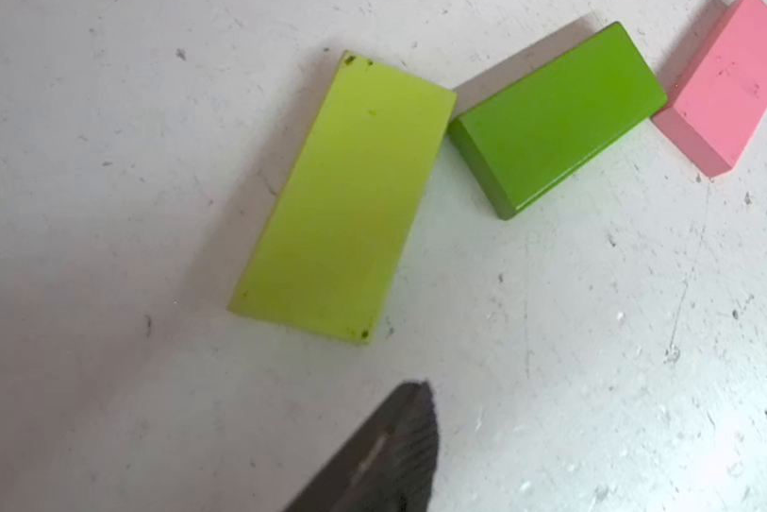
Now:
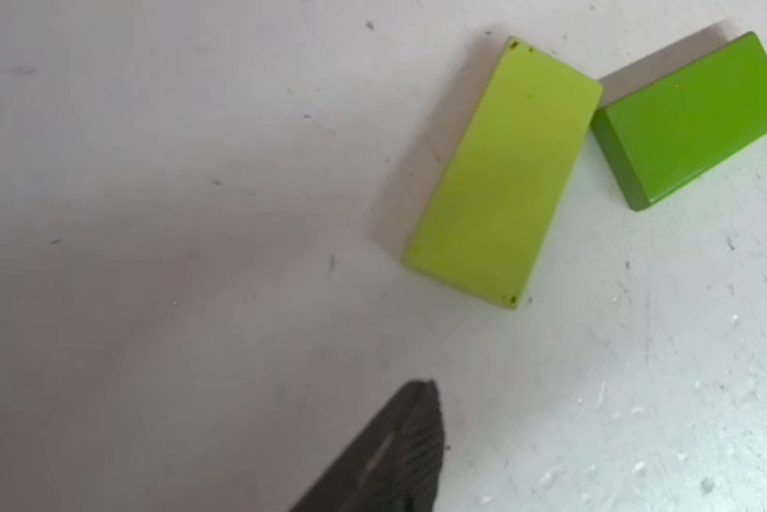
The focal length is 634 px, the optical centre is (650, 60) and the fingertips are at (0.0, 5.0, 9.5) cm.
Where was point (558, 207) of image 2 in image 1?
[412, 228]
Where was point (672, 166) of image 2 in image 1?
[539, 169]
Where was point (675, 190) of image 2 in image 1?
[543, 193]
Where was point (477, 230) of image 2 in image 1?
[318, 266]
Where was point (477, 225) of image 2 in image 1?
[318, 259]
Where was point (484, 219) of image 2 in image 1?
[327, 253]
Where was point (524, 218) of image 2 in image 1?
[373, 245]
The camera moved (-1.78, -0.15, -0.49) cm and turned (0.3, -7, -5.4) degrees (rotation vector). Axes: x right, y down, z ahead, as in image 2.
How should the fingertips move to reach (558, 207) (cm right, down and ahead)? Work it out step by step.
In image 1: (412, 228)
Lens distortion: small
Corrected for the turn = (412, 228) rotated by (-0.3, 7, 5.4) degrees = (482, 206)
Disparity in x = 482 - 558 = -76 px
Pixels from centre = 482 - 650 = -168 px
Depth = (focal length * move right - pixels from centre * move ahead) / disparity = (634 * (-1.78) - (-168) * (-0.49)) / (-76) = (-1128.52 - 82.32) / (-76) = -1210.84 / (-76) = 15.9 cm
Right of the camera ≈ -2.3 cm
Down from the camera ≈ 3.4 cm
Offset = (right, down, depth) - fingertips = (-2.3, 3.4, 15.9) - (0.0, 5.0, 9.5) = (-2.3, -1.6, 6.4) cm
Between the fingers? no
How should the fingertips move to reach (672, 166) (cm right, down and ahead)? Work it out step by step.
In image 1: (539, 169)
Lens distortion: small
Corrected for the turn = (539, 169) rotated by (-0.3, 7, 5.4) degrees = (608, 164)
Disparity in x = 608 - 672 = -64 px
Pixels from centre = 608 - 650 = -42 px
Depth = (focal length * move right - pixels from centre * move ahead) / disparity = (634 * (-1.78) - (-42) * (-0.49)) / (-64) = (-1128.52 - 20.58) / (-64) = -1149.1 / (-64) = 18.0 cm
Right of the camera ≈ 0.6 cm
Down from the camera ≈ 2.8 cm
Offset = (right, down, depth) - fingertips = (0.6, 2.8, 18.0) - (0.0, 5.0, 9.5) = (0.6, -2.2, 8.5) cm
Between the fingers? no
